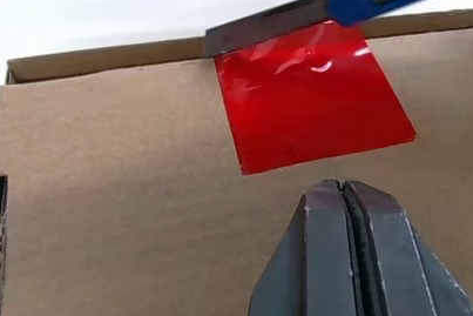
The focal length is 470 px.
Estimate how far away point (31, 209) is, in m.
0.11
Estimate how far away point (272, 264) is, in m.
0.07
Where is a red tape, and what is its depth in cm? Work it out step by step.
Location: (309, 95)
Endpoints: (228, 118), (385, 77)
Span in pixels = √((385 − 228)² + (118 − 77)²) = 162 px
Real span ≈ 5.2 cm
Distance from the camera = focal length × real span ÷ span in pixels = 470 × 5.2 ÷ 162 = 15.1 cm
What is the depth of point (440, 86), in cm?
15.4
